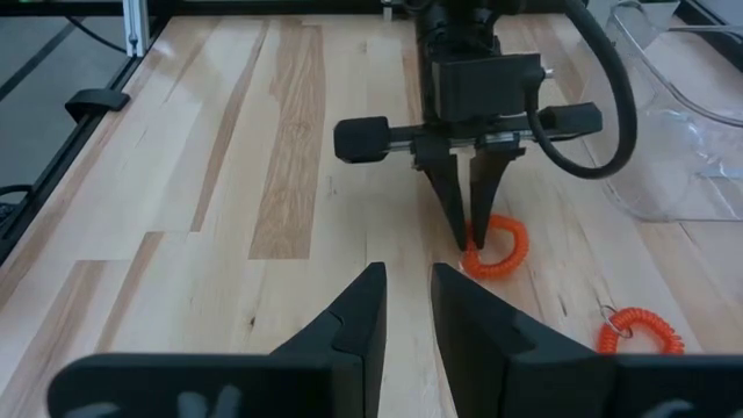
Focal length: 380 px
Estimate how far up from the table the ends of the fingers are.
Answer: The drop is 0.147 metres.
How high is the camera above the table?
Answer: The camera is at 0.244 metres.
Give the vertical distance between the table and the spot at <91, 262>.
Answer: Its height is 0.000 metres.
